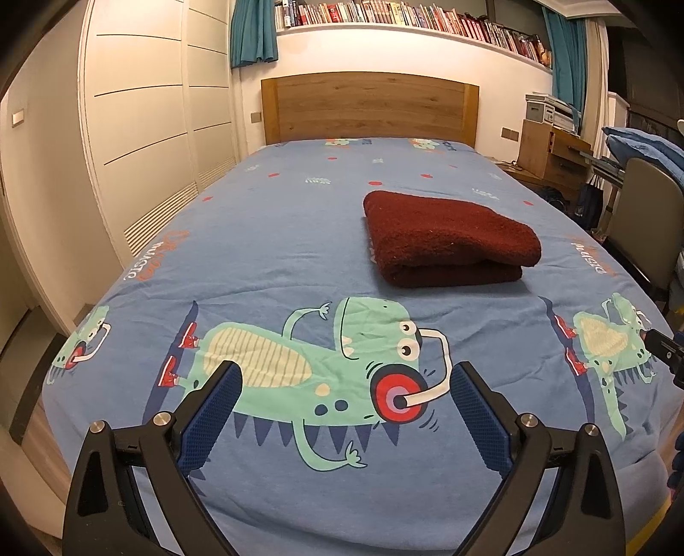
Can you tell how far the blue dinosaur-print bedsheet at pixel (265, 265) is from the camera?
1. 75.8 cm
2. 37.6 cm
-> 2
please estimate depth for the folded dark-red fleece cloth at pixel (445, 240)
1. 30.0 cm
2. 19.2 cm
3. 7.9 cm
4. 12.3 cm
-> 1
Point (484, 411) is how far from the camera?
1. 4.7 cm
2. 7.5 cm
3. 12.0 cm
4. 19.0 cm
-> 2
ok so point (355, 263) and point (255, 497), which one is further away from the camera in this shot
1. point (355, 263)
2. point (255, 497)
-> 1
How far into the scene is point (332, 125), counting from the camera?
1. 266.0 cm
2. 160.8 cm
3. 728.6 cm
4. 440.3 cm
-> 2
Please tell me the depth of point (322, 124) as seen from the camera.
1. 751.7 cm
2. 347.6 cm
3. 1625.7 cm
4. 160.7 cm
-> 4
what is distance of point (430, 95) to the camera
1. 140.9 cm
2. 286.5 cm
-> 1
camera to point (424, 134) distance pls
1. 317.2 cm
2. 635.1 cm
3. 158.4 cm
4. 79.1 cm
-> 3
